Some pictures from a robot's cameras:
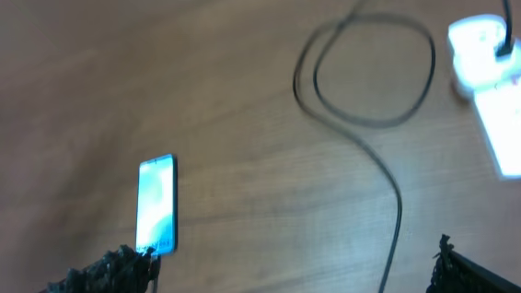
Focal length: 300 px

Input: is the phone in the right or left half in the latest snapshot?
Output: left
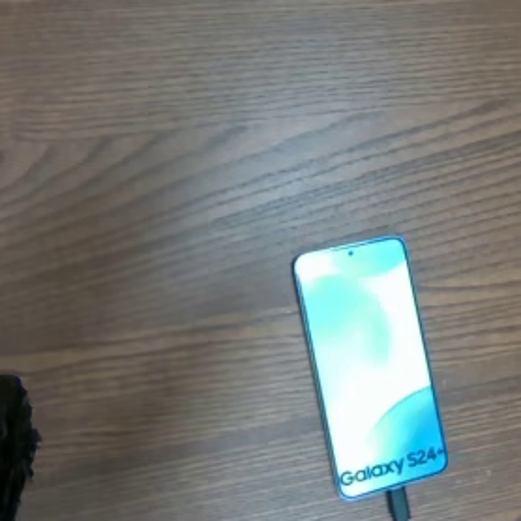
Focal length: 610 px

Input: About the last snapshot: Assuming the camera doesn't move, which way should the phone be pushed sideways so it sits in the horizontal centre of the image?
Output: left
